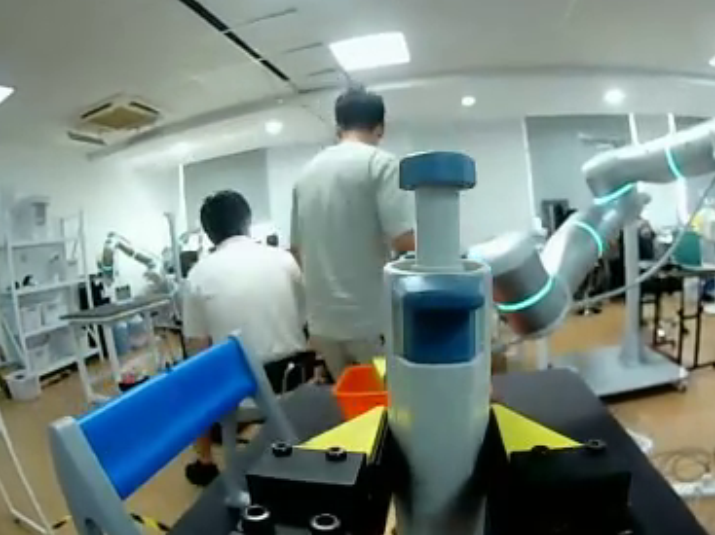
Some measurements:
* **depth to the surface at (700, 314) (m):** 2.00
* **z offset the surface at (82, 181) from the surface at (265, 39) (m):** 1.68
* **camera depth of the surface at (585, 261) (m):** 0.68
* **closest between the surface at (704, 333) and the surface at (567, 154):** surface at (704, 333)
* **estimated depth of the surface at (242, 386) (m):** 0.46
* **Euclidean distance the surface at (700, 314) to the surface at (585, 261) (m):** 2.24
